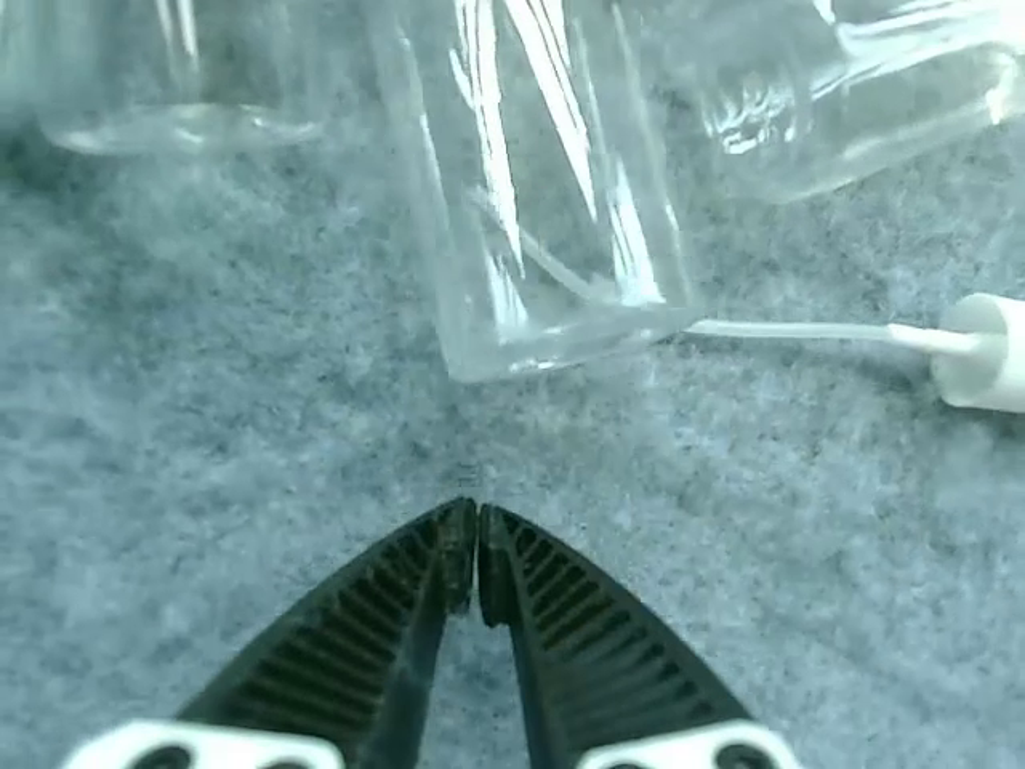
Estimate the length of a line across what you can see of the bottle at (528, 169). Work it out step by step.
True size ≈ 5.2 cm
Edge pixels: (413, 196), (662, 138)
Size in pixels = √((662 - 413)² + (196 - 138)²) = 256 px
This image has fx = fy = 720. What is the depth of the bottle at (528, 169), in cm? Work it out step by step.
Depth = focal length · true size / size in pixels = 720 · 5.2 / 256 = 14.6 cm
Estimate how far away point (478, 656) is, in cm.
13.1
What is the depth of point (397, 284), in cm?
13.3
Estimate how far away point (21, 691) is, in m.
0.12
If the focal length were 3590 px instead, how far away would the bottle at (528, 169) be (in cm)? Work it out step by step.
Depth = focal length · true size / size in pixels = 3590 · 5.2 / 256 = 72.9 cm
